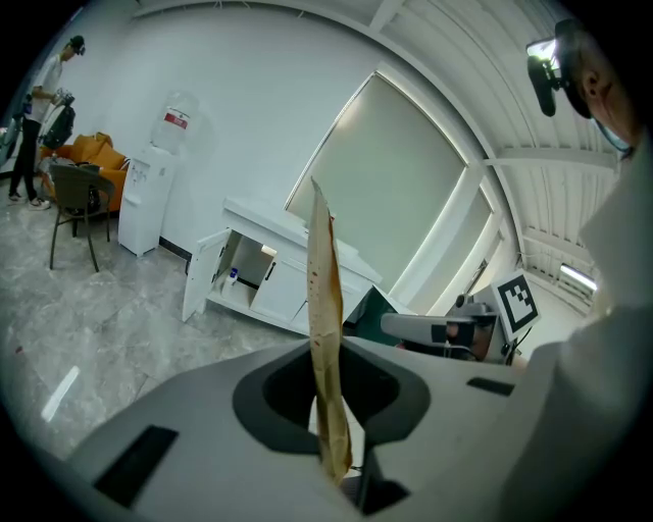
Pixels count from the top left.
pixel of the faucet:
No faucet visible
camera depth of pixel x=220, y=280:
96.4 cm
flat brown paper bag (x, y):
x=324, y=306
distance pixel x=297, y=288 to pixel x=313, y=159:
110.9 cm
